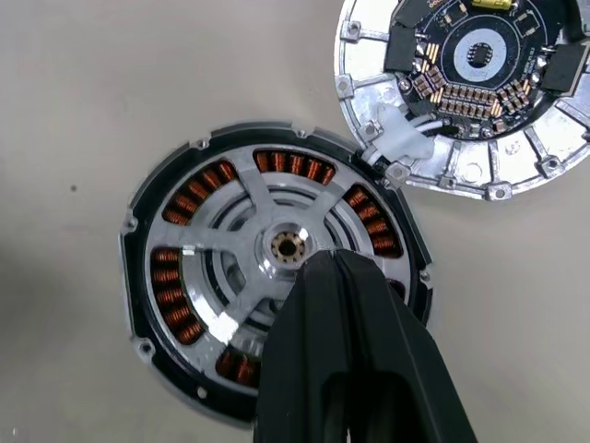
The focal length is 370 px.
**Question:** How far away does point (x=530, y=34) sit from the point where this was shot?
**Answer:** Around 11.3 cm.

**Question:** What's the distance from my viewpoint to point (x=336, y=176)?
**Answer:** Around 12.5 cm.

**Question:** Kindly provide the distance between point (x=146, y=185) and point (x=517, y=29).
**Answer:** Around 12.4 cm.

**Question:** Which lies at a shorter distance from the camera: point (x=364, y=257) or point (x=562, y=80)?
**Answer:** Point (x=364, y=257).

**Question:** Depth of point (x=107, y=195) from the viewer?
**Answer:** Around 13.1 cm.

